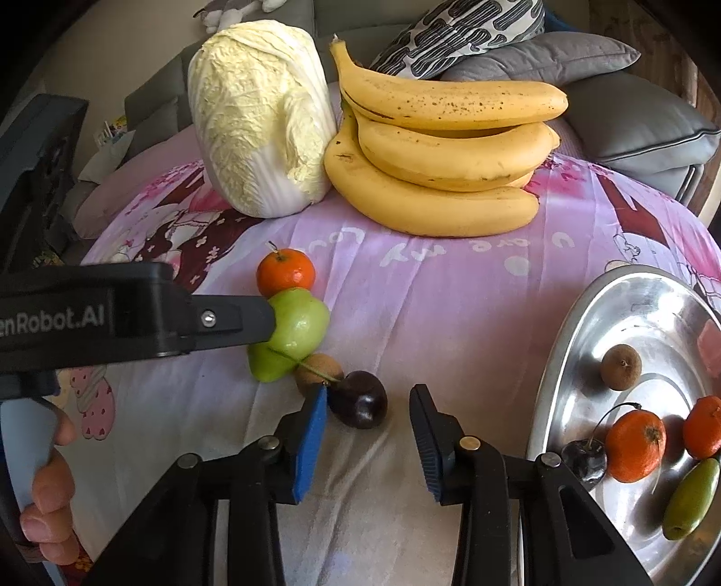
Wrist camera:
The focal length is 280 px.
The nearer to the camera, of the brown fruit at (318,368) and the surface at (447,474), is the surface at (447,474).
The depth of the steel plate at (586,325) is 4.2 inches.
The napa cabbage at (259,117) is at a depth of 5.1 inches.
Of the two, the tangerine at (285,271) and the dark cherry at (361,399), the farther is the tangerine.
